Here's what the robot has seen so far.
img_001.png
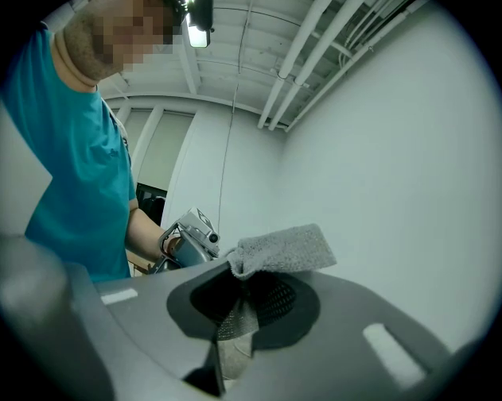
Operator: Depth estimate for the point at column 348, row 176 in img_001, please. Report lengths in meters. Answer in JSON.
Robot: {"result_m": 0.60}
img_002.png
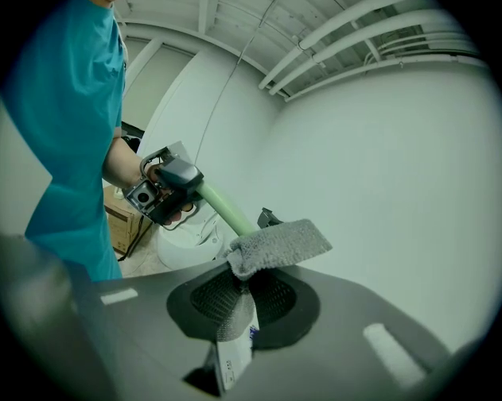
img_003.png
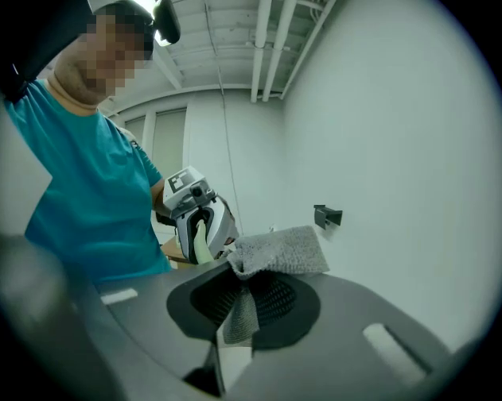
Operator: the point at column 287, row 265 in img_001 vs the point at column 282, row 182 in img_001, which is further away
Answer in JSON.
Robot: {"result": "point at column 282, row 182 in img_001"}
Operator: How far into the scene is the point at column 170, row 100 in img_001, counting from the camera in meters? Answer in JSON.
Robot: {"result_m": 1.48}
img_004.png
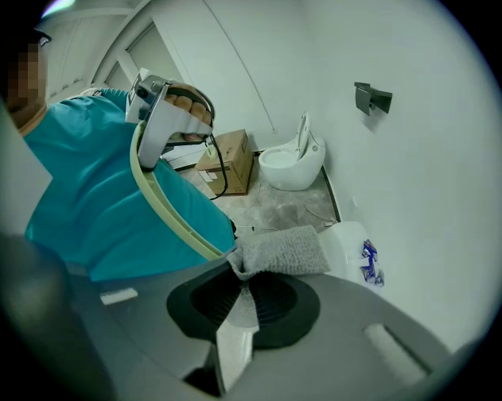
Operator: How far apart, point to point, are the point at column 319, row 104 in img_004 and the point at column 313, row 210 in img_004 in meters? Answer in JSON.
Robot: {"result_m": 1.20}
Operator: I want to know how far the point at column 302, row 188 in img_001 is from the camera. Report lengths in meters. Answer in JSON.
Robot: {"result_m": 1.07}
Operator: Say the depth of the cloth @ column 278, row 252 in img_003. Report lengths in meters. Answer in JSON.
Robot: {"result_m": 0.08}
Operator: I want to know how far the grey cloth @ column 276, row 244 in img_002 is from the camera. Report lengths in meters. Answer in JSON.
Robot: {"result_m": 0.09}
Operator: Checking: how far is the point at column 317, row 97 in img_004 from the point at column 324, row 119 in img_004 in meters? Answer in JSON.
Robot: {"result_m": 0.31}
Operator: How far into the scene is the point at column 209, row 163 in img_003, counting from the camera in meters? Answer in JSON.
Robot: {"result_m": 1.67}
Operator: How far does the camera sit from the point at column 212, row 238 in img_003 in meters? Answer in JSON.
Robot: {"result_m": 0.16}
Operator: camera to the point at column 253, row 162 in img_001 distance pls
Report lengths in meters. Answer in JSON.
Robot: {"result_m": 1.74}
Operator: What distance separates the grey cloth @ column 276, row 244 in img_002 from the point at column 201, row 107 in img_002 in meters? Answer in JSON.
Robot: {"result_m": 1.84}
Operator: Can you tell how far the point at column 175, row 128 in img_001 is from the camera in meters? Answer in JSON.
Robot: {"result_m": 1.67}
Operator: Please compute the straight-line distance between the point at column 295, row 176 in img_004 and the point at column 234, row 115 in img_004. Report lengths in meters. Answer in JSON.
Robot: {"result_m": 1.17}
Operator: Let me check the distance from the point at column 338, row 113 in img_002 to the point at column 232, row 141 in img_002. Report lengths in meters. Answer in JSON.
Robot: {"result_m": 1.29}
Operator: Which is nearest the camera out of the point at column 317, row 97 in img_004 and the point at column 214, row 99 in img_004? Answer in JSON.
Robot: {"result": "point at column 317, row 97 in img_004"}
